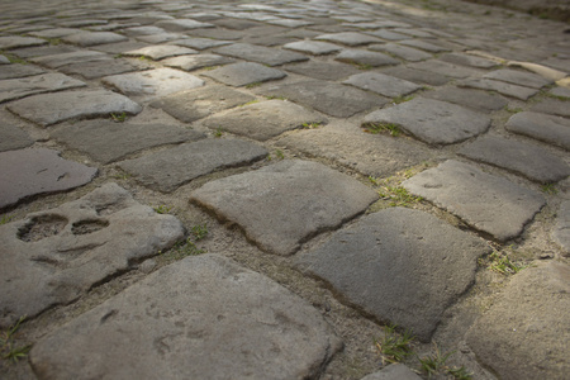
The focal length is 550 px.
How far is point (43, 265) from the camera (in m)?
0.55
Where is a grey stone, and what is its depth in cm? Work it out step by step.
Position in the image: (398, 266)
Endpoints: (297, 261), (474, 271)
Size in pixels = sqrt((474 - 297)**2 + (271 - 261)**2) = 177 px
True size ~ 19.0 cm
Depth = focal length * true size / size in pixels = 550 * 19.0 / 177 = 59.0 cm
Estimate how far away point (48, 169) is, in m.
0.72
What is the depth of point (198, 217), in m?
0.65
